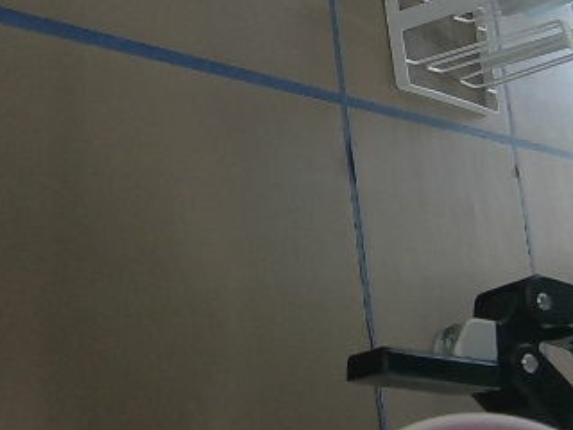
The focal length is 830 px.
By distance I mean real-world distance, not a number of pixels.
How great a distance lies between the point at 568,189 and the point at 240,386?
78.4 centimetres

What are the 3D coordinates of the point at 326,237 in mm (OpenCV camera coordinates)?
(32, 18, 683)

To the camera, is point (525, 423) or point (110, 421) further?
point (110, 421)

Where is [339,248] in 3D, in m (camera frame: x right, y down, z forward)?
(0.043, 0.027, 0.696)

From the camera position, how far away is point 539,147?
3.730ft

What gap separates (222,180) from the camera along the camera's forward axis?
1.917ft

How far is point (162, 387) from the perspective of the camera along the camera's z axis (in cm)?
50.7

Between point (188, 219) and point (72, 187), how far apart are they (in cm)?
9.9

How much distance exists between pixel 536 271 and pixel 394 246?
1.155ft

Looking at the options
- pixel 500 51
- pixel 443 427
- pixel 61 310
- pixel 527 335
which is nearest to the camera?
pixel 443 427

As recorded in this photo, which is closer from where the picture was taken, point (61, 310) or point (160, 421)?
point (61, 310)

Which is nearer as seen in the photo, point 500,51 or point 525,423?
point 525,423

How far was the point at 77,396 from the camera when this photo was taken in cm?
45.5

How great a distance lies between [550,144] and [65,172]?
86.9 cm

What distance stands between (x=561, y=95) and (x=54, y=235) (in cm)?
98.0

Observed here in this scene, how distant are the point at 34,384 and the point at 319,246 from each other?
0.29m

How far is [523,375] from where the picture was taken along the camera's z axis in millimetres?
270

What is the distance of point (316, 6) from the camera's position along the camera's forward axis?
72.2 centimetres

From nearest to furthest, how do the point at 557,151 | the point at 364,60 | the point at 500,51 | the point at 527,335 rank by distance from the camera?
the point at 527,335, the point at 364,60, the point at 500,51, the point at 557,151

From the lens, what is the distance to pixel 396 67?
828 mm

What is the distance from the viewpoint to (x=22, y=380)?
1.403 feet

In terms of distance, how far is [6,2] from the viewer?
0.45m

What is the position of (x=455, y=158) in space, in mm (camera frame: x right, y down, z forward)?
(182, -61, 911)
